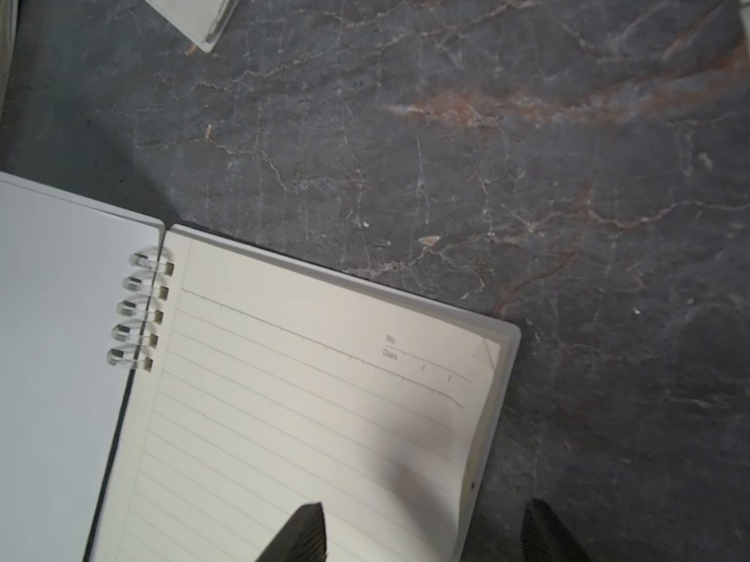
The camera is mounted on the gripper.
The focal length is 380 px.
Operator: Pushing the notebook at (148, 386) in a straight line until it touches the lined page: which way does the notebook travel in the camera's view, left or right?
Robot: right
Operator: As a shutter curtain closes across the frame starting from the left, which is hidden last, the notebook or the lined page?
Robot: the lined page
